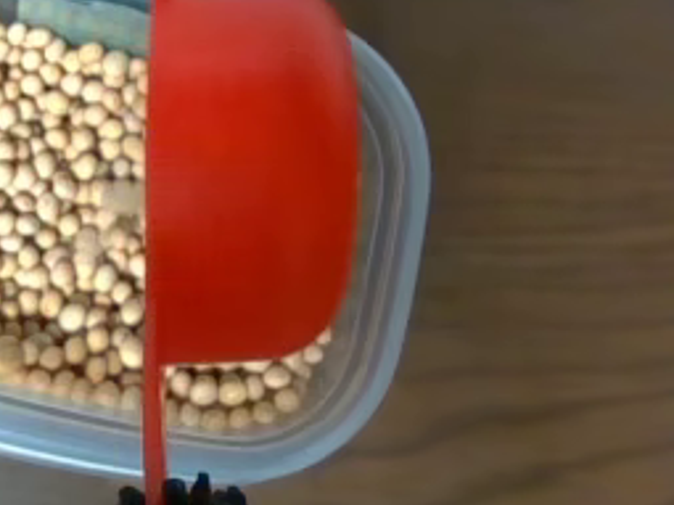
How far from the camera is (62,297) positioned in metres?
0.21

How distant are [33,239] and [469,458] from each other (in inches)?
6.53

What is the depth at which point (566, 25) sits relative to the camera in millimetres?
328

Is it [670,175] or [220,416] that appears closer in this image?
[220,416]

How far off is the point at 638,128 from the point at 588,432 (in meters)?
0.11

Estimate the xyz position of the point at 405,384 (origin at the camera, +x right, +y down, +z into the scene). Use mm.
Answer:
(21, 44, 294)

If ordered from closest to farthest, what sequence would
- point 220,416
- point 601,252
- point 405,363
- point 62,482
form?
1. point 220,416
2. point 62,482
3. point 405,363
4. point 601,252

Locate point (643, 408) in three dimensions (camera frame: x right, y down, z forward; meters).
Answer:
(0.103, 0.054, 0.325)

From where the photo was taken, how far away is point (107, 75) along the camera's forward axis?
0.721 ft

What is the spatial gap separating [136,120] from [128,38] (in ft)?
0.07

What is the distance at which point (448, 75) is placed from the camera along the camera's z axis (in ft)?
1.02

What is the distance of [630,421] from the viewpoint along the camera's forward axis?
0.32 meters

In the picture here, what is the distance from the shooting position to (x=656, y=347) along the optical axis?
0.33 meters

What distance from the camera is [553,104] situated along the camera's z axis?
32.3 cm

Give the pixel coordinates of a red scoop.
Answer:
(249, 165)

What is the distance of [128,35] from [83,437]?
10.1cm

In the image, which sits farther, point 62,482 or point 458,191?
point 458,191

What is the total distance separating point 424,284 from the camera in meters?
0.30
